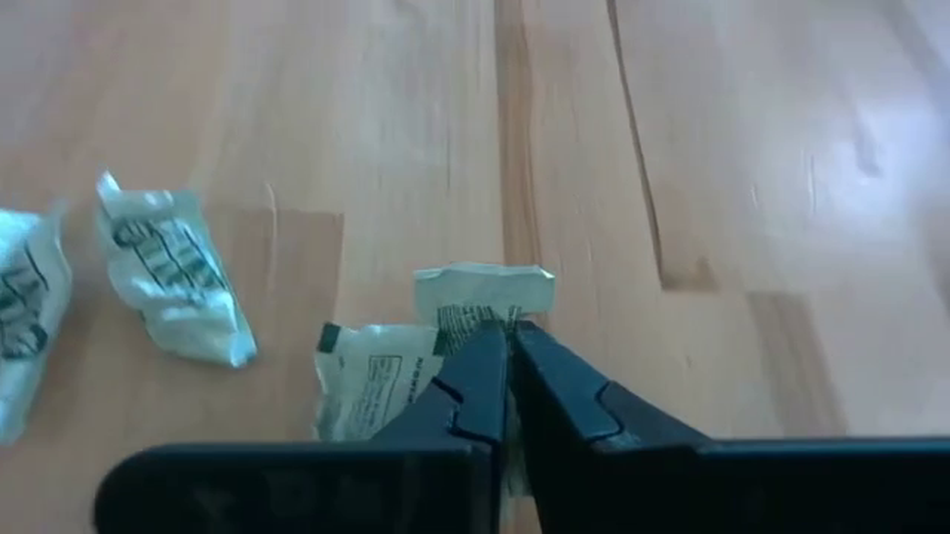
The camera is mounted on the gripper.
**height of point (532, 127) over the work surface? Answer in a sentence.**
Relative to the work surface, the height of point (532, 127) is 0.0 cm.

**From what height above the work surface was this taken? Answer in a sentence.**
The camera is 11.6 cm above the work surface.

